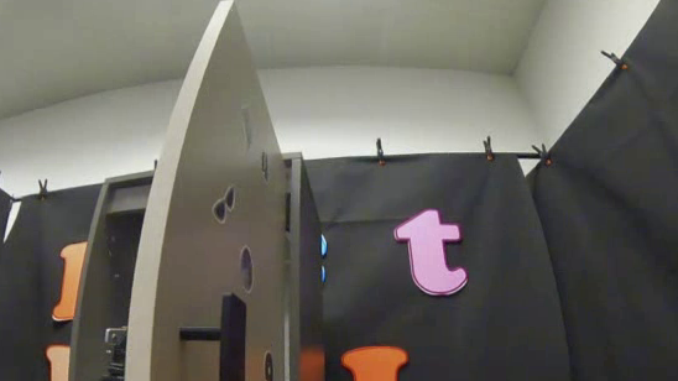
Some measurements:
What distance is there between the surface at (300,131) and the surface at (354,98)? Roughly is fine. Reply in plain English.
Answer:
Between the surface at (300,131) and the surface at (354,98), the distance is 0.3 metres.
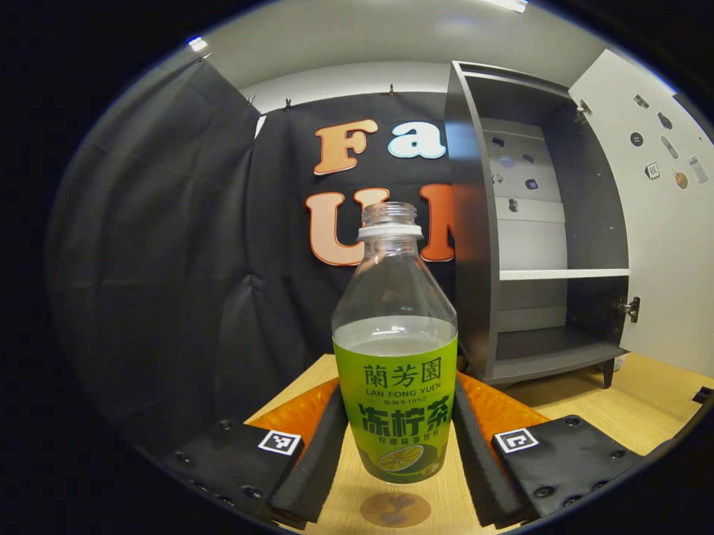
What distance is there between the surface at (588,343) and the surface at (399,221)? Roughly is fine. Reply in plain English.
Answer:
Between the surface at (588,343) and the surface at (399,221), the distance is 0.6 metres.
